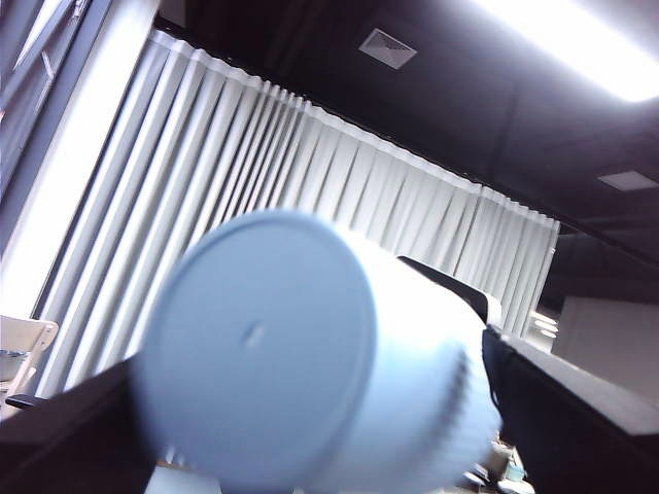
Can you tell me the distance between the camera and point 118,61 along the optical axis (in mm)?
2822

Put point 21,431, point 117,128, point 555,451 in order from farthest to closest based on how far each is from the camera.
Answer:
point 117,128
point 555,451
point 21,431

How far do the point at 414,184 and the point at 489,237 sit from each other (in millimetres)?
807

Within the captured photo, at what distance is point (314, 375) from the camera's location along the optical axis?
8.4 centimetres

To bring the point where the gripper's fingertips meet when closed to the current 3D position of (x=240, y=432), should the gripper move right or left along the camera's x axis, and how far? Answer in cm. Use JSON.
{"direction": "left", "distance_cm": 1.7}

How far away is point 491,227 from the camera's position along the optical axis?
12.775 feet

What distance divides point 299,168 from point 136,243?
4.015 ft

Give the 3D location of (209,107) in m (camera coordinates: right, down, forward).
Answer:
(-0.875, -0.962, 3.215)

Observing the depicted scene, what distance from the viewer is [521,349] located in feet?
0.37

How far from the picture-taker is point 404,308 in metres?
0.09

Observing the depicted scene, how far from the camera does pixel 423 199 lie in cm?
368.9

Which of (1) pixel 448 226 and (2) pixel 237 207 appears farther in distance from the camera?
(1) pixel 448 226

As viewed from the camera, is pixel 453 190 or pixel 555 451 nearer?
pixel 555 451

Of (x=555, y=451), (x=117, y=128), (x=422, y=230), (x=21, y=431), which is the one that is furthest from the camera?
(x=422, y=230)

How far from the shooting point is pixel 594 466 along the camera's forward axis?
0.282 feet

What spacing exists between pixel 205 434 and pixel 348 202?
11.270ft

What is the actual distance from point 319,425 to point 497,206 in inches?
160.40

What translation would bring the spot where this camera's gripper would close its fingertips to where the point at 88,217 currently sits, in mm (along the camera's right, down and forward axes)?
(-1592, -218, 2872)

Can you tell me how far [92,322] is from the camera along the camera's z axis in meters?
3.02

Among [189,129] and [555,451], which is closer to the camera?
[555,451]

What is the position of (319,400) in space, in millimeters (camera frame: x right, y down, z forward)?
(-3, 27, 82)

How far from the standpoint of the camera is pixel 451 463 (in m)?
0.10

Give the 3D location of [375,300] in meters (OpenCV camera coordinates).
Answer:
(0.007, 0.010, 0.085)

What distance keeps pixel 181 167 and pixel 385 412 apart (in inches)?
129.97

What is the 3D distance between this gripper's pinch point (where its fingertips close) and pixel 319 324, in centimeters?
4.8

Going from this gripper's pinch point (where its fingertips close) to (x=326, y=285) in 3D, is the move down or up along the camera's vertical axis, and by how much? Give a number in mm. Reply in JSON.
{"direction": "up", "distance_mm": 20}
